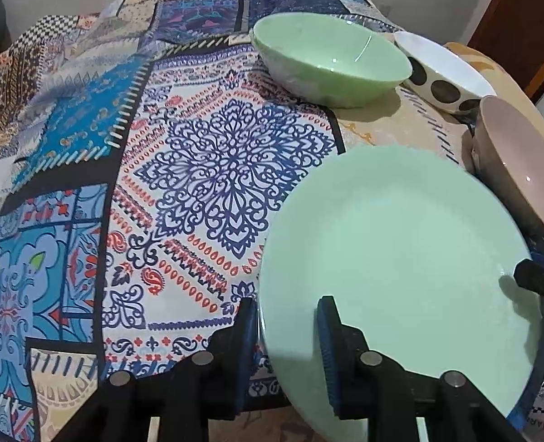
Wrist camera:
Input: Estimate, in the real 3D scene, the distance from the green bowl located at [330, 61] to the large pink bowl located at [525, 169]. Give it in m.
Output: 0.253 m
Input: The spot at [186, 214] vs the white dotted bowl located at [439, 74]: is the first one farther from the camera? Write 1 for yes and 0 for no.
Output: 0
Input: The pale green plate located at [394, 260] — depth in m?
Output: 0.142 m
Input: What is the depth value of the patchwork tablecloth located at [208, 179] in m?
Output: 0.186 m
